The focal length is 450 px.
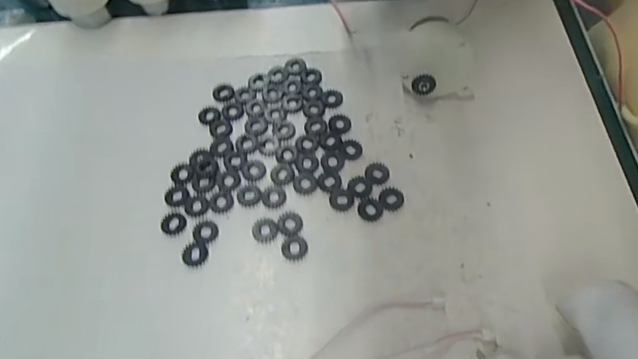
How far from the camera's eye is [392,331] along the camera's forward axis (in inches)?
6.68

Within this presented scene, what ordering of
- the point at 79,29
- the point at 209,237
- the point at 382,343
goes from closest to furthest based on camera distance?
the point at 382,343 < the point at 209,237 < the point at 79,29

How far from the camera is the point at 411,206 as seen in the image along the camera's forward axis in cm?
19.2

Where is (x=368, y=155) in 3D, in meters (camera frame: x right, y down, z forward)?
(0.023, -0.011, 0.205)

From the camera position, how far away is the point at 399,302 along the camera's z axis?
17.4 cm

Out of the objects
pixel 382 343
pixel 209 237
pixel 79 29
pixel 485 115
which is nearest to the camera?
pixel 382 343

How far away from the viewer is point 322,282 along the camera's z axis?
0.179 m

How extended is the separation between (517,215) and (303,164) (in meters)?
0.095

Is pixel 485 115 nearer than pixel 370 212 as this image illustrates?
No

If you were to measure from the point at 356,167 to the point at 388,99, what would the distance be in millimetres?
41

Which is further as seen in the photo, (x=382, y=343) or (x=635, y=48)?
(x=635, y=48)

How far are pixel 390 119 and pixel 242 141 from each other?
70 mm

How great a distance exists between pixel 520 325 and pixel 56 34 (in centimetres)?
27.1

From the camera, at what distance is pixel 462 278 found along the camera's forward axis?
177 millimetres

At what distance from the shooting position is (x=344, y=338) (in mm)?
169

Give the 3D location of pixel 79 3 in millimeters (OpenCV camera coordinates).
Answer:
(-123, -90, 231)

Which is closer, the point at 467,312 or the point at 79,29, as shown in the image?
the point at 467,312

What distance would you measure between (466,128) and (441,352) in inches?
4.01

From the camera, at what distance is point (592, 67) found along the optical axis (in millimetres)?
222

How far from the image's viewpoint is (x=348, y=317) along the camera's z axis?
0.173m

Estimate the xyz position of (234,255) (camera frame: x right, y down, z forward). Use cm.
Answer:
(-3.5, 3.1, 18.5)

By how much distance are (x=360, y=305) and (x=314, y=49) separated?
0.134 metres

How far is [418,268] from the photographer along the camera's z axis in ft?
0.591
